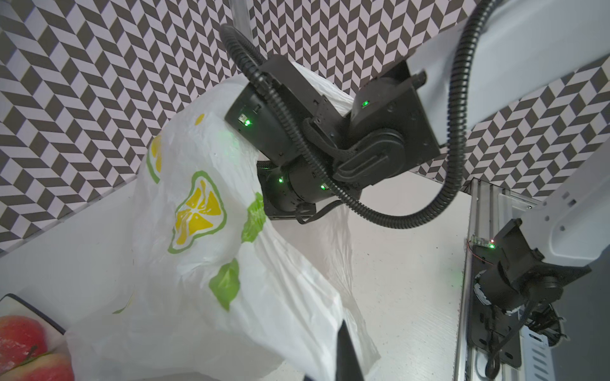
How far does the surface at (x=511, y=16) sit from the surface at (x=516, y=85)?
31 mm
What's farther from the viewpoint: the surface at (x=488, y=203) or the surface at (x=403, y=165)?
the surface at (x=488, y=203)
Is the surface at (x=511, y=16) further back in the scene than the surface at (x=365, y=274)? True or false?
false
Distance from camera: which is greater, the surface at (x=489, y=293) or the surface at (x=302, y=35)?
the surface at (x=302, y=35)
What's the depth of the surface at (x=516, y=85) in this frame?
115 mm
How far is it from the surface at (x=489, y=293) over to the surface at (x=488, y=203)?
254 mm
